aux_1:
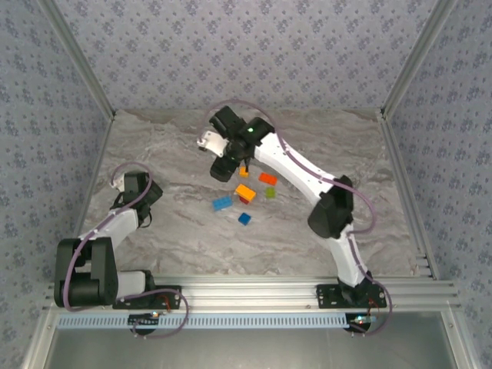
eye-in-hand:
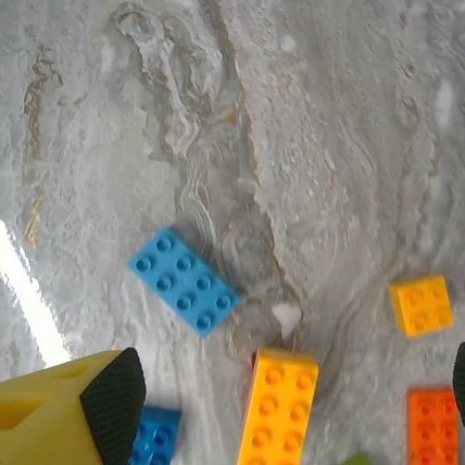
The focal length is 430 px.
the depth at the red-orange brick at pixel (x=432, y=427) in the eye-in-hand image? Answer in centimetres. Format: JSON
{"value_cm": 27.3}
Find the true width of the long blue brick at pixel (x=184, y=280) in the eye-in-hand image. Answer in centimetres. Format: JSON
{"value_cm": 3.3}
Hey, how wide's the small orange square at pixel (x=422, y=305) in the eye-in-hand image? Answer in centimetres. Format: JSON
{"value_cm": 3.5}
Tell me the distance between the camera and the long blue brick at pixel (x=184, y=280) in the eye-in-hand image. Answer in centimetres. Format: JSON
{"value_cm": 24.9}
